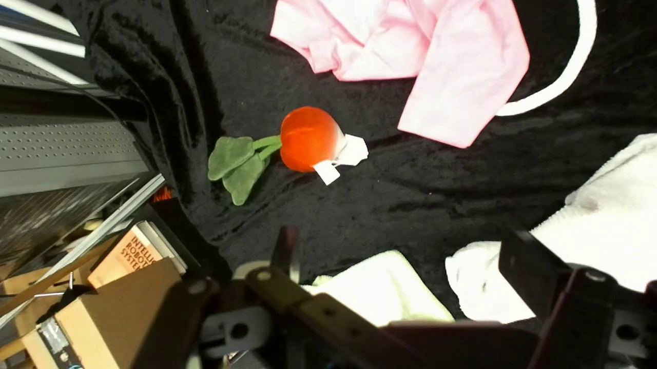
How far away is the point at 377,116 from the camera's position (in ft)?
1.536

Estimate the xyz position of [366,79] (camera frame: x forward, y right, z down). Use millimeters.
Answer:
(449, 43, -128)

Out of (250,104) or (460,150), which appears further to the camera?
(250,104)

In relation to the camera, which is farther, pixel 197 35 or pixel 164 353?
pixel 197 35

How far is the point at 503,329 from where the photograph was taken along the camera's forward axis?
95 mm

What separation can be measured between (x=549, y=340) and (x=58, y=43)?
4.563ft

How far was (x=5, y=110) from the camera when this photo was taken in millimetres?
353

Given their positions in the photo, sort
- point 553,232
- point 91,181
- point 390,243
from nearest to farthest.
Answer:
point 553,232 → point 390,243 → point 91,181

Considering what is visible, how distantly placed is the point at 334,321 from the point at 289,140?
35.9 cm

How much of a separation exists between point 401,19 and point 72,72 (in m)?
1.391

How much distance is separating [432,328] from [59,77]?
1.601 metres

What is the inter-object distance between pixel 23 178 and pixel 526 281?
1286mm

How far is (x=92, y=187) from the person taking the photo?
1.301 m

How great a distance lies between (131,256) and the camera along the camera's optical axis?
1.039 metres

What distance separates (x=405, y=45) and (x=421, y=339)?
390mm

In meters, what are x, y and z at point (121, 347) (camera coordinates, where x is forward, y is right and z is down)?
(0.764, -0.422, 0.328)

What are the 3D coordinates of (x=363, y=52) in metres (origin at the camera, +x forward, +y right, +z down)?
(0.438, 0.039, -0.157)

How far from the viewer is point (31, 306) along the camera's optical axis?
141.4 centimetres

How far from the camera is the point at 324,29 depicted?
0.468m

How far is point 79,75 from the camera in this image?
4.529 ft

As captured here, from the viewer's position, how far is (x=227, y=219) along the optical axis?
0.544 m

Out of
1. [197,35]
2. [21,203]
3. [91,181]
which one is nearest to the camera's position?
[197,35]

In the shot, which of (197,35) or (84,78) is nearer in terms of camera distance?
(197,35)
